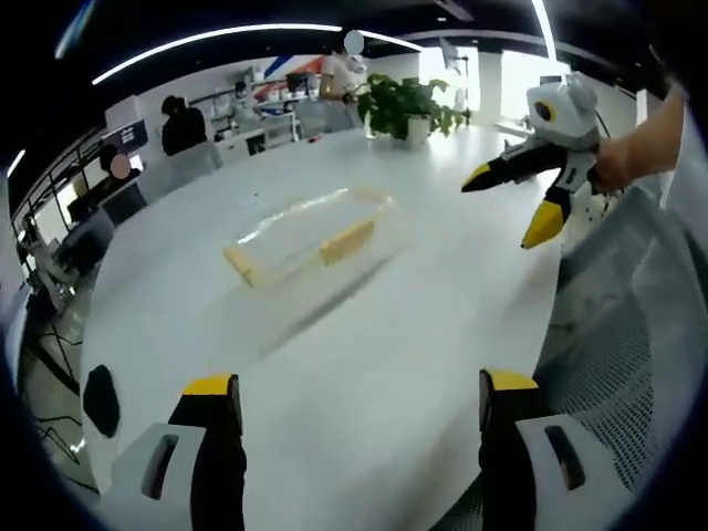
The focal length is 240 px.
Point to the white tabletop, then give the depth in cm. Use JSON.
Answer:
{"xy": [366, 366], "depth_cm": 18.3}

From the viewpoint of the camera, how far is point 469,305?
22.2cm

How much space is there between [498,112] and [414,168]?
5.19 metres

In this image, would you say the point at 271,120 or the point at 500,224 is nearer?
the point at 500,224

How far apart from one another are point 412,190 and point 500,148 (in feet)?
2.56

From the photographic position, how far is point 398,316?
22.0 centimetres

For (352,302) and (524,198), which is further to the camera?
(524,198)

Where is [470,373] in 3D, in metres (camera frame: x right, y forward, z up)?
(0.093, 0.167, -0.090)

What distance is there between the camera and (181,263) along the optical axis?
314 mm

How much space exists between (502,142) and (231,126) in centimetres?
444.3

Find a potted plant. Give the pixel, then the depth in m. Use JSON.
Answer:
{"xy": [405, 107], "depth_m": 0.622}

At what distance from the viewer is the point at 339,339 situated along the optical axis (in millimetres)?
206

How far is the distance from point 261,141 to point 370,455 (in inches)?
123.47

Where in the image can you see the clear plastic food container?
(314, 235)

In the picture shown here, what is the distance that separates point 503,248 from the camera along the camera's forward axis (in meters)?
0.29

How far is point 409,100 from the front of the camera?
0.61m

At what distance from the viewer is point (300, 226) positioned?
1.184 feet

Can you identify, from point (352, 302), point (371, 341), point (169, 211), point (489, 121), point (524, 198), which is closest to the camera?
point (371, 341)

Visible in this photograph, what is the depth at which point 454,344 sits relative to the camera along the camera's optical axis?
19.1 cm

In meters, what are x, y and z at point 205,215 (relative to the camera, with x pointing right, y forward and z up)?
(-0.363, 0.455, 0.119)
